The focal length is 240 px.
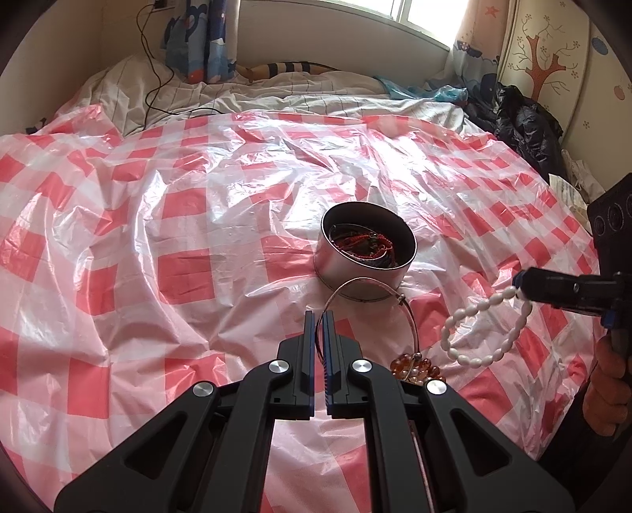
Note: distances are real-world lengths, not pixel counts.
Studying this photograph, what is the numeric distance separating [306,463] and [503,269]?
0.362 meters

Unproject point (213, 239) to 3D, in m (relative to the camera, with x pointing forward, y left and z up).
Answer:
(0.238, 0.104, 0.018)

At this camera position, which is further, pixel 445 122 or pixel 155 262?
pixel 445 122

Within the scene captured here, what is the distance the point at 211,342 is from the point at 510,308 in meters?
0.341

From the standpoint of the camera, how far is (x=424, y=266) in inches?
10.10

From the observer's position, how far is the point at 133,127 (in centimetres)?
43.7

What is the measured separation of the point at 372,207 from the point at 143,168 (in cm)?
34.2

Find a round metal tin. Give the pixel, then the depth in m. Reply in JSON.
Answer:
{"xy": [367, 253], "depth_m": 0.243}

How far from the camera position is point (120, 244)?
8.01 inches

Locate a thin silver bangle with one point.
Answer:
(395,294)

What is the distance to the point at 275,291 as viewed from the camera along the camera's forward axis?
0.704 ft

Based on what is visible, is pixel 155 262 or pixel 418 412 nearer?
pixel 418 412

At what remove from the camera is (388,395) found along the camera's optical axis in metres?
0.063

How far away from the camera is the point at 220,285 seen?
21.2 cm

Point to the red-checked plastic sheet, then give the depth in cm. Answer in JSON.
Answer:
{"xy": [190, 221], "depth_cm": 24.6}

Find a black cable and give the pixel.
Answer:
[158, 79]

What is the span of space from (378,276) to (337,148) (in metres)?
0.338

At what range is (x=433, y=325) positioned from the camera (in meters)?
0.214

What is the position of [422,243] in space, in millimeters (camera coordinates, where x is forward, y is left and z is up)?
(276, -132, 17)

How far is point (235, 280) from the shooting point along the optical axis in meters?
0.217

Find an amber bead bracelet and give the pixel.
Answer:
(415, 365)

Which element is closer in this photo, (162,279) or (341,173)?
(162,279)

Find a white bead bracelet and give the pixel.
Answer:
(486, 328)
